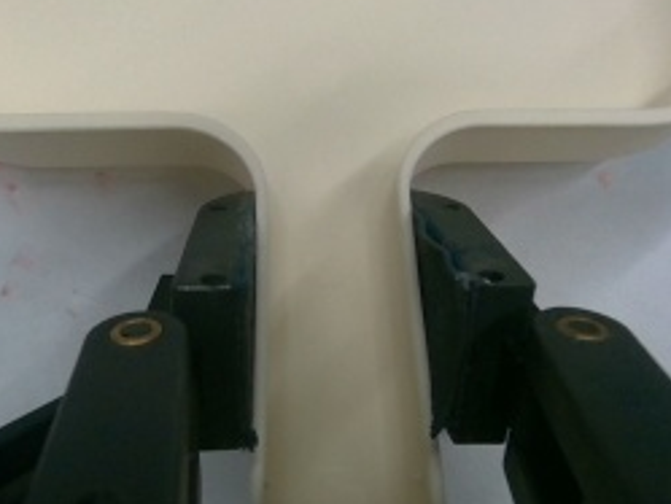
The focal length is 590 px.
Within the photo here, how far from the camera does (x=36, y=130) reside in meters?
0.086

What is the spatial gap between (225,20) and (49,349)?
0.074 metres

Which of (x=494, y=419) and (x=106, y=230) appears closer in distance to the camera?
(x=494, y=419)

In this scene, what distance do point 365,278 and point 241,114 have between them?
0.129ft

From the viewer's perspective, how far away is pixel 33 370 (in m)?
0.111

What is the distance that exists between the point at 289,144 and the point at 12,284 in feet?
0.208

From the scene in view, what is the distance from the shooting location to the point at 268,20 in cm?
11.7

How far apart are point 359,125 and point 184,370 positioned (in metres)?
0.064

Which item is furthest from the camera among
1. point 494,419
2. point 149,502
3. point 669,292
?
point 669,292

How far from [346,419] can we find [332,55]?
6.9 centimetres

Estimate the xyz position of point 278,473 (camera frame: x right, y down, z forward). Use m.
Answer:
(-0.009, 0.035, 0.091)

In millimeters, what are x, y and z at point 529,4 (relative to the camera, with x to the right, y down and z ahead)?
(38, -49, 120)

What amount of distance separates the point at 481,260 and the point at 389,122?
1.68 inches

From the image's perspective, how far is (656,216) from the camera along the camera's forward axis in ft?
0.437

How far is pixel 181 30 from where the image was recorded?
0.113m

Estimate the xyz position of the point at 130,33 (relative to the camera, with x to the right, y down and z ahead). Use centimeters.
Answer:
(-3.9, -4.2, 11.1)

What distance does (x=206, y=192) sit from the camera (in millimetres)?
122

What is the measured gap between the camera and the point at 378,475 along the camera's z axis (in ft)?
0.308

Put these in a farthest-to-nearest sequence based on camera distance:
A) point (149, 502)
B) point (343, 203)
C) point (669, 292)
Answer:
point (669, 292), point (343, 203), point (149, 502)

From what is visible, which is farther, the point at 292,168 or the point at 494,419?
the point at 292,168

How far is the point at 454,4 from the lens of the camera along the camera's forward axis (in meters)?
0.121

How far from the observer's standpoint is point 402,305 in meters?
0.096
